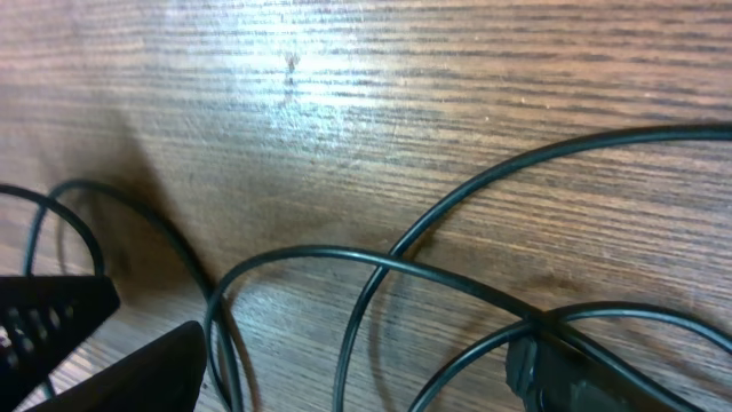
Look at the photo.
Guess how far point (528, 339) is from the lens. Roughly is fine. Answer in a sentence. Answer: From the look of it, point (528, 339) is 0.09 meters from the camera.
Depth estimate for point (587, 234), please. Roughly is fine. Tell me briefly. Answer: The depth at point (587, 234) is 0.09 meters.
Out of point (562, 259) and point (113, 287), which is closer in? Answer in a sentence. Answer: In the comparison between point (562, 259) and point (113, 287), the closer to the camera is point (562, 259).
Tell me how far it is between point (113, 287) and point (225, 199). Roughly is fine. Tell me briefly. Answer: The straight-line distance between point (113, 287) and point (225, 199) is 0.07 meters.
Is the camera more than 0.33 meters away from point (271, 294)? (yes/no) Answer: no
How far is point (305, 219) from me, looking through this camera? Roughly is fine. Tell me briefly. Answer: The range from the camera to point (305, 219) is 0.12 meters.
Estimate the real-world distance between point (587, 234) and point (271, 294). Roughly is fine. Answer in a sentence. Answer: A straight line from point (587, 234) to point (271, 294) would be 0.10 meters long.
